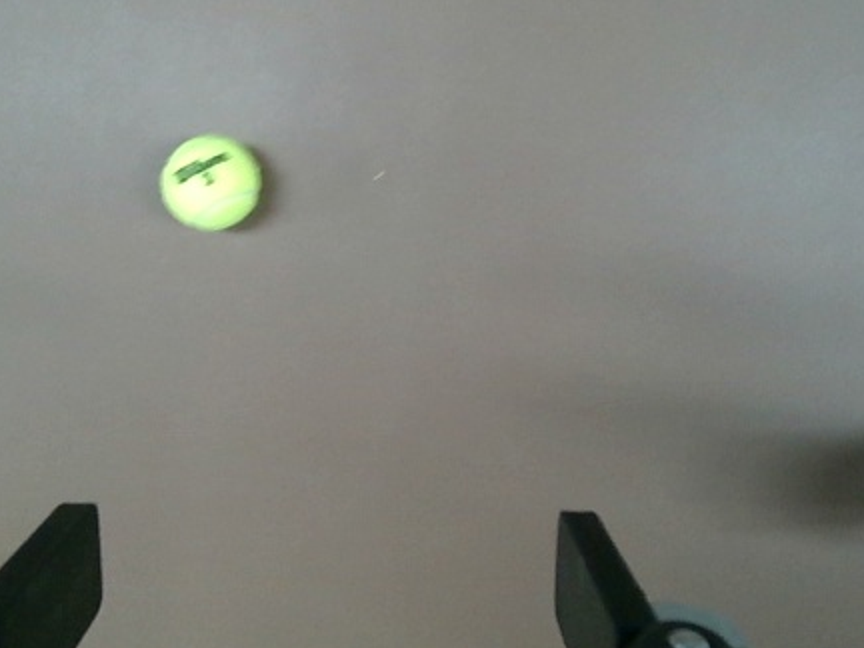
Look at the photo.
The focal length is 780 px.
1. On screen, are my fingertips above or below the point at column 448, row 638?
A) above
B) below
A)
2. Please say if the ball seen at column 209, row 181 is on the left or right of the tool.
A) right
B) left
B)
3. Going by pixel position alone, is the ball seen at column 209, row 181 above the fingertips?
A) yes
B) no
A)
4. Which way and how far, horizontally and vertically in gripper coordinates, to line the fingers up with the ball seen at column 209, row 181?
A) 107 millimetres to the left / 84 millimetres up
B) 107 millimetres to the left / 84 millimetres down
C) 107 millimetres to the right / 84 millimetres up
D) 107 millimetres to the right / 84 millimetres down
A)
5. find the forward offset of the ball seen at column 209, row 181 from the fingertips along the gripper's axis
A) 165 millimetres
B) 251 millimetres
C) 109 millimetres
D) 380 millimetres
D)
